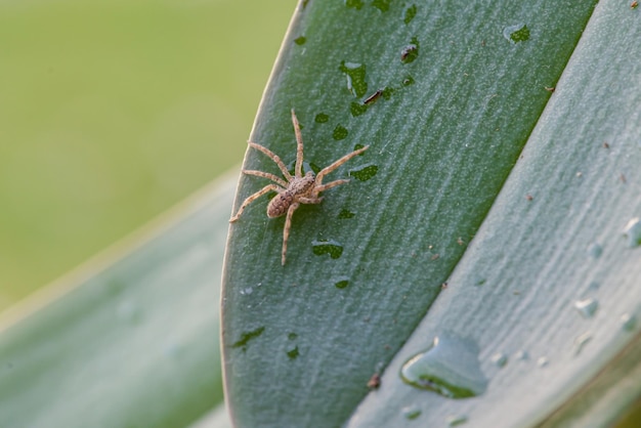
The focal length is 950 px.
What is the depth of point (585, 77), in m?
0.106
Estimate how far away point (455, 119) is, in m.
0.109
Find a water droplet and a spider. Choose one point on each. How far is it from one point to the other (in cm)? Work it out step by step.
Water droplet: at (446, 369), depth ≈ 10.5 cm
Spider: at (293, 184), depth ≈ 12.0 cm
Offset across the image ≈ 2.7 cm
Depth offset = 12.0 - 10.5 = 1.5 cm
Distance = √(offset across the image² + depth offset²) = √(2.7² + 1.5²) = 3.1 cm
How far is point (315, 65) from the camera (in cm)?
10.7
